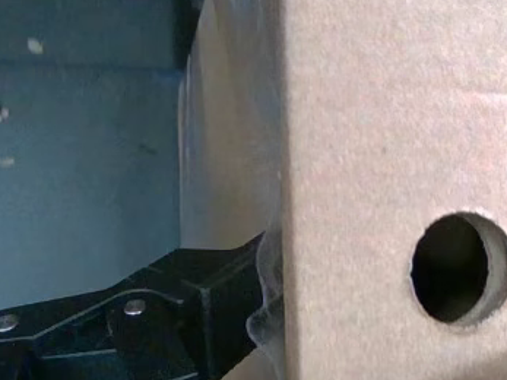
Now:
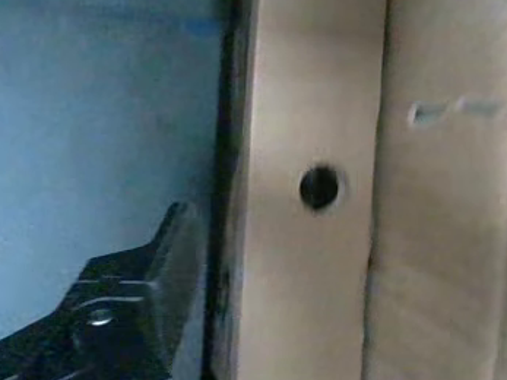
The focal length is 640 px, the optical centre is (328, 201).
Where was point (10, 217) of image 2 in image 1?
[31, 226]
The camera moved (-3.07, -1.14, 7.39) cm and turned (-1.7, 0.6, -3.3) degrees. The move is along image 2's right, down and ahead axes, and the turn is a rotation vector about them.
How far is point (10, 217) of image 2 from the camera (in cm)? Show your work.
Match in image 1: (31, 226)
Lens distortion: small
With the camera's turn undone = (31, 226) rotated by (1.7, -0.6, 3.3) degrees = (23, 190)
Parallax in y = 190 − 217 = -27 px
Pixels from centre = 190 − 201 = -11 px
Depth = (focal length × move down − pixels from centre × move ahead) / parallax = (640 × (-1.14) − (-11) × 7.39) / (-27) = (-729.6 − (-81.29)) / (-27) = -648.31 / (-27) = 24.0 cm
